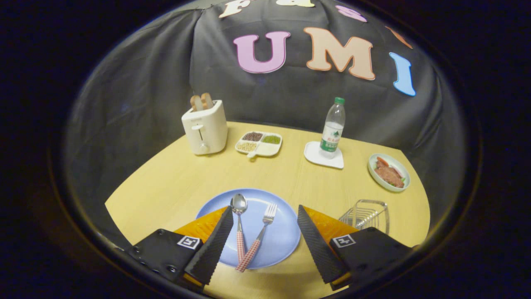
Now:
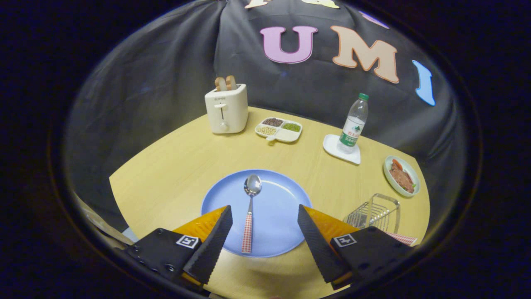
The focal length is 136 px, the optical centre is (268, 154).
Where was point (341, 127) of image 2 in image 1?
[320, 133]
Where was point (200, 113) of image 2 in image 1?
[181, 133]
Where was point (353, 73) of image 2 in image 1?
[328, 75]
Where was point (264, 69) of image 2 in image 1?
[239, 81]
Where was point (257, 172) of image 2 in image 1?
[241, 191]
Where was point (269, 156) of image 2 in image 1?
[252, 173]
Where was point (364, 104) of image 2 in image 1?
[340, 107]
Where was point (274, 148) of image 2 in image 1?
[256, 163]
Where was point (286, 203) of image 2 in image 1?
[273, 217]
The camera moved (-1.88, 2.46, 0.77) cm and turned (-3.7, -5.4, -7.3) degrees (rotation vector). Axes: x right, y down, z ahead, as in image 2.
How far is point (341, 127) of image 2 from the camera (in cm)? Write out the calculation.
In image 1: (320, 133)
Lens distortion: too large to triangulate
Depth by eye ≈ 63.1 cm
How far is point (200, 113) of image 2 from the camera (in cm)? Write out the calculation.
In image 1: (181, 133)
Lens distortion: too large to triangulate
Depth by eye ≈ 85.8 cm
